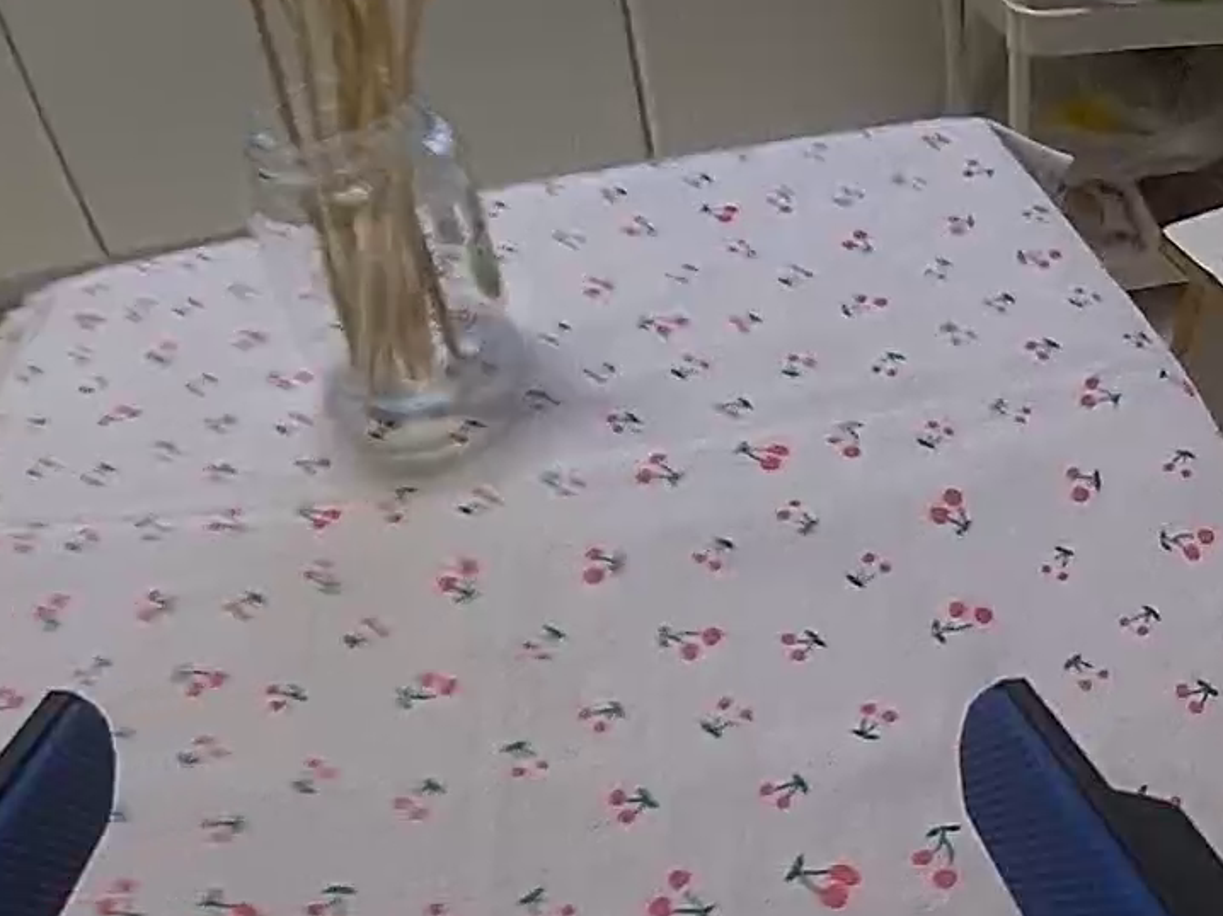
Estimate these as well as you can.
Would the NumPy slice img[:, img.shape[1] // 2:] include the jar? no
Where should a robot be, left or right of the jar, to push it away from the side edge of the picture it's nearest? left
